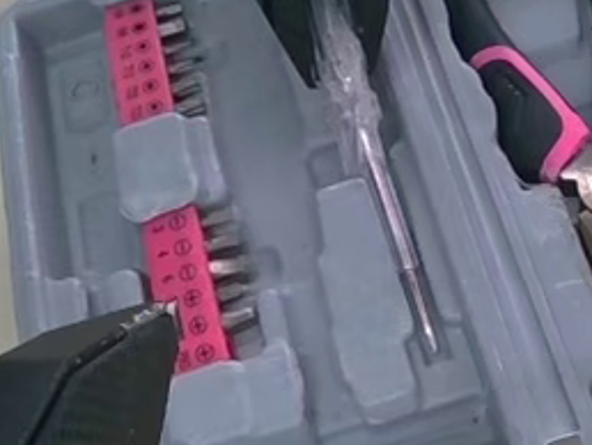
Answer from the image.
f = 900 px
Q: What's the distance from my viewpoint to the point at <145, 111>?
A: The camera is 0.270 metres from the point at <145, 111>.
Q: Which is nearest the camera out of the point at <505, 342> and the point at <283, 154>?
A: The point at <505, 342> is closer.
Q: What's the camera's distance to the point at <17, 411>?
A: 0.072 metres, roughly.
